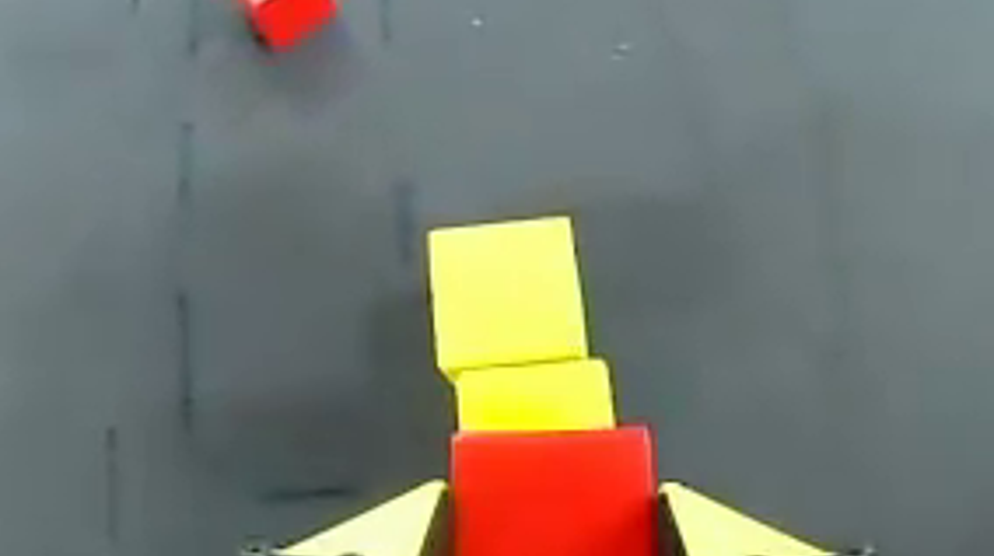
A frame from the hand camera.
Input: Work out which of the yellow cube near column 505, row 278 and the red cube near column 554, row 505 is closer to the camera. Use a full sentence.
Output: Measured from the camera, the closer of the yellow cube near column 505, row 278 and the red cube near column 554, row 505 is the red cube.
